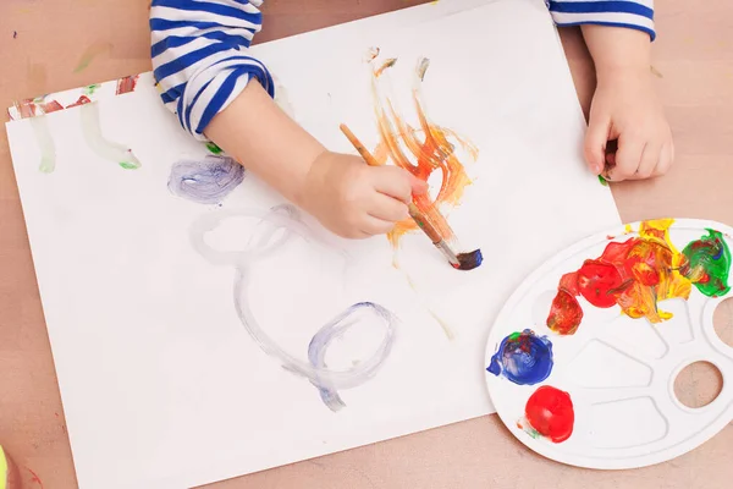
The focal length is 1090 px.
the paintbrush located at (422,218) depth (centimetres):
80.8
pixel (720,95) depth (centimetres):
83.8
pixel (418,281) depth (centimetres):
81.4
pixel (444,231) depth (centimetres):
81.6
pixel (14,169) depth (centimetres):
85.5
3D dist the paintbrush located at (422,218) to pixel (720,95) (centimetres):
25.1
